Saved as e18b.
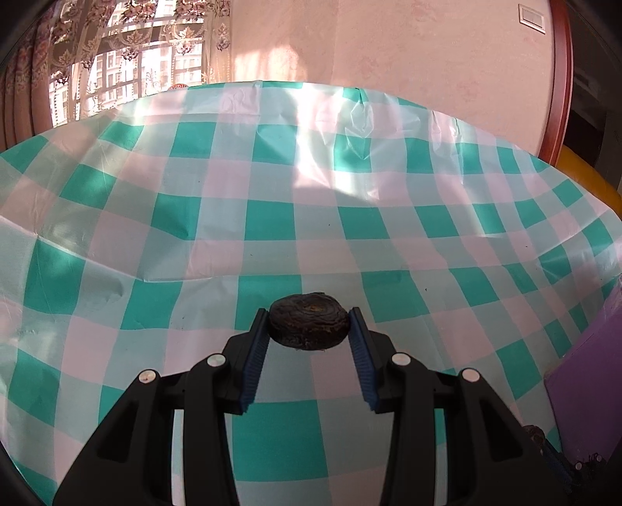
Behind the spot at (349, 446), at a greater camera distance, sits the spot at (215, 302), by 8 centimeters.
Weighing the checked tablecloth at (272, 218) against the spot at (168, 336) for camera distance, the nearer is the spot at (168, 336).
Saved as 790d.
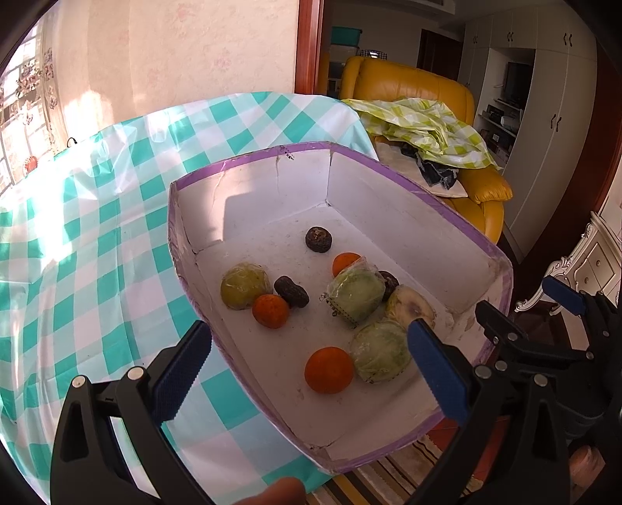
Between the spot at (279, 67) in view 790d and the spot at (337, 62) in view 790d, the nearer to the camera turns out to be the spot at (279, 67) in view 790d.
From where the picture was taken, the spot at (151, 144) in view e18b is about 24 centimeters away.
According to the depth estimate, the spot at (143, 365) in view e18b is 14 centimeters from the camera.
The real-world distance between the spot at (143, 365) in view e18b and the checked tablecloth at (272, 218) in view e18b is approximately 21 centimeters.
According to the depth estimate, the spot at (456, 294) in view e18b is 22 centimeters from the camera.
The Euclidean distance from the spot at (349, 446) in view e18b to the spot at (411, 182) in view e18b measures 34 centimeters.
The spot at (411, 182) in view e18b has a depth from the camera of 33 centimeters.
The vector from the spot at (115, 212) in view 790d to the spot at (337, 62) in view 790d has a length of 405 centimeters.
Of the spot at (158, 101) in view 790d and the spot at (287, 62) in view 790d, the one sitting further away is the spot at (158, 101) in view 790d.
